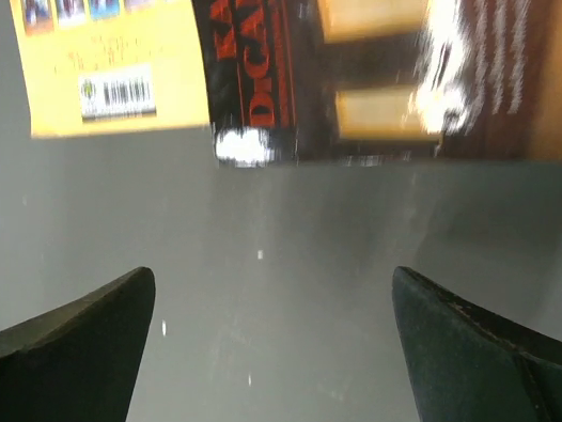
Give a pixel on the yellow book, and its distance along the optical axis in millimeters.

(102, 45), 210 mm

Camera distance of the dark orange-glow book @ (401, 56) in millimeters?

About 134 mm.

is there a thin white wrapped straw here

no

